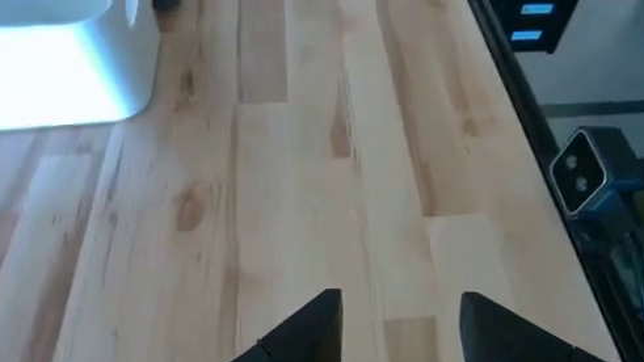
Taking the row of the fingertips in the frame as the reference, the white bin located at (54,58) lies above it.
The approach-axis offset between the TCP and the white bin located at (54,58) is 7.6 inches.
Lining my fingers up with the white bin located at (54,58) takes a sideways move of 8.3 inches to the left.
